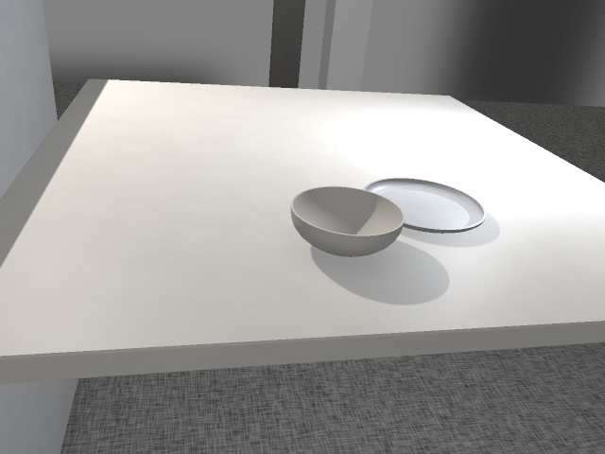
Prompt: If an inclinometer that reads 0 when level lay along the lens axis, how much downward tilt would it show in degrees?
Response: 27 degrees

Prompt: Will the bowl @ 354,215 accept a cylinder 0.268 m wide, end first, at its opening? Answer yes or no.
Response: no

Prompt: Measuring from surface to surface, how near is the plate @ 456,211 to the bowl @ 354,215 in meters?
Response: 0.025 m

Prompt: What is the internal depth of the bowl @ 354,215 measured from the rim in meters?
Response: 0.049 m

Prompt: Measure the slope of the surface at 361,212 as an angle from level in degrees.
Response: 51 degrees

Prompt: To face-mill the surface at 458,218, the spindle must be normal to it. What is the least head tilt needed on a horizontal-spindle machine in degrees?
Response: 90 degrees

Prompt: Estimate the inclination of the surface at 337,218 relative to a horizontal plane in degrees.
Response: 36 degrees

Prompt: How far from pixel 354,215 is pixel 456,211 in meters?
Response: 0.175 m

